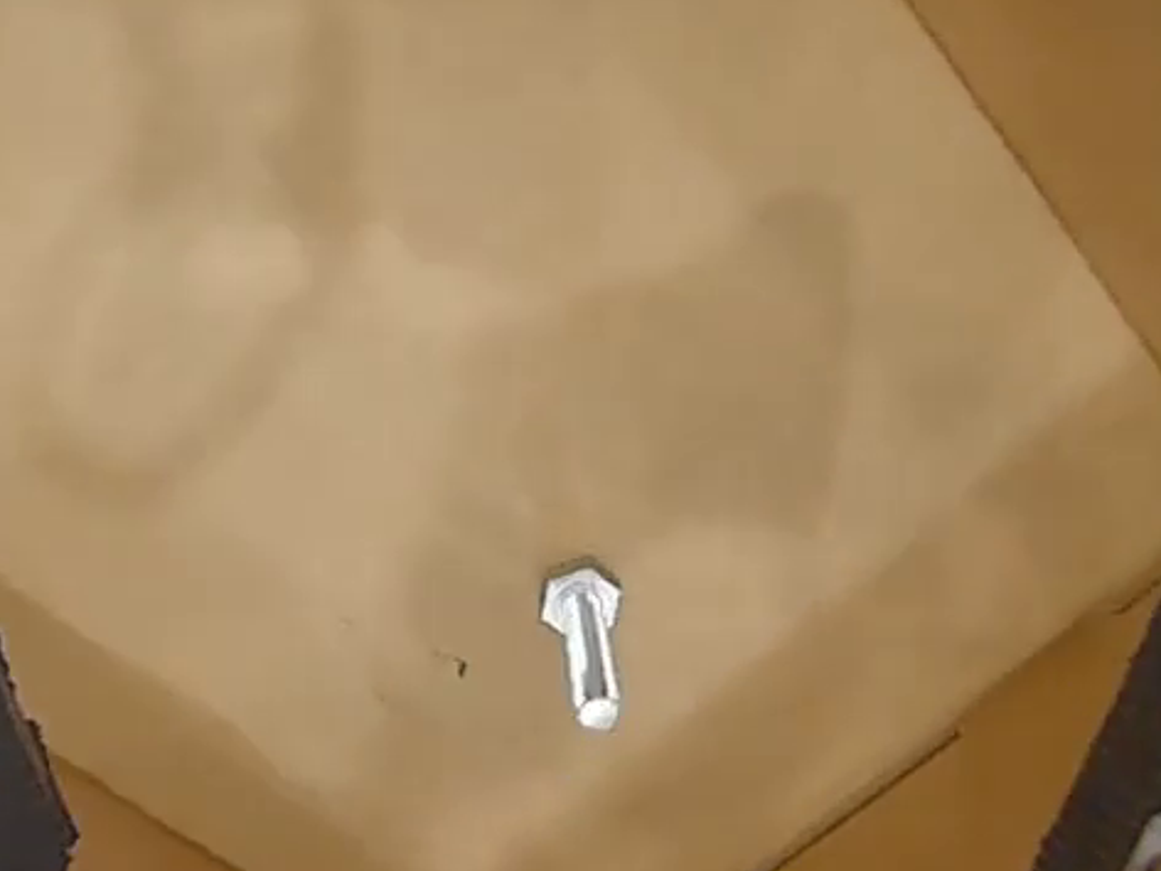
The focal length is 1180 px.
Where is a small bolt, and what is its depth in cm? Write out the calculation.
Location: (579, 640)
Opposite edges: (581, 559), (581, 729)
Apparent span = 729 - 559 = 170 px
Physical span: about 3.1 cm
Depth = focal length * physical span / apparent span = 1180 * 3.1 / 170 = 21.5 cm
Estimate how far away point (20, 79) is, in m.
0.172
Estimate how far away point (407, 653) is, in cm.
22.5
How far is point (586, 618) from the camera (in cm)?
21.2
